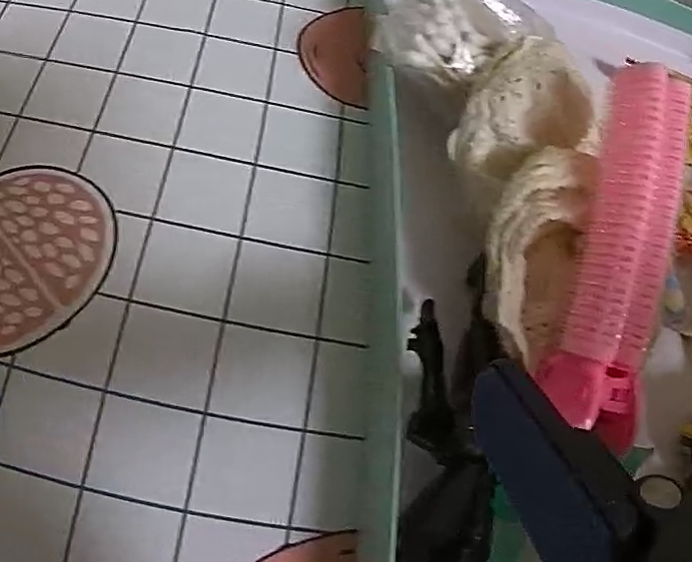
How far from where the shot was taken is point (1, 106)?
189mm

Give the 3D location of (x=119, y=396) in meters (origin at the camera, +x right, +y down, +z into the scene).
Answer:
(-0.063, 0.034, 0.165)

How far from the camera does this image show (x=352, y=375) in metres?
0.187

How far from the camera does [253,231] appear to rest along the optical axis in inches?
7.78

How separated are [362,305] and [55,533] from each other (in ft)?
0.379

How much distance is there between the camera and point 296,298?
0.192 m

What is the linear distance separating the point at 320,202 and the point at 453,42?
0.070 m

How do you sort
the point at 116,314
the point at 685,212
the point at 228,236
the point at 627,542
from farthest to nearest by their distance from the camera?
the point at 685,212
the point at 228,236
the point at 116,314
the point at 627,542

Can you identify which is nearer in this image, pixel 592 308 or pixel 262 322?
pixel 592 308

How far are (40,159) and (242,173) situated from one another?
0.230ft

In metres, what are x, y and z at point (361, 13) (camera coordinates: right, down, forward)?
(0.010, -0.118, 0.255)

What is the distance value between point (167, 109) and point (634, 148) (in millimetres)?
156

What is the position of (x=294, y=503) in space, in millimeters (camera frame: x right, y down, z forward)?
(-13, 64, 167)

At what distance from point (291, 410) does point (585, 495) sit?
0.364 feet

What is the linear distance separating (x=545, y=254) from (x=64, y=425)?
14.4 cm

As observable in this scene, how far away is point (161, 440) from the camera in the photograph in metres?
0.163

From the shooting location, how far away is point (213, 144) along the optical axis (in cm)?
20.7

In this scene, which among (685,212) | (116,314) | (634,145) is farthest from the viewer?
(685,212)

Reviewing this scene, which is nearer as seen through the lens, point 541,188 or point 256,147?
point 541,188

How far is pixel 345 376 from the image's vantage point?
0.612ft

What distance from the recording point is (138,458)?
159 mm

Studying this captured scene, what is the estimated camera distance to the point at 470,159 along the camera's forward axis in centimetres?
18.3

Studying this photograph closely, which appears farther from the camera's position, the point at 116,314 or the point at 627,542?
the point at 116,314
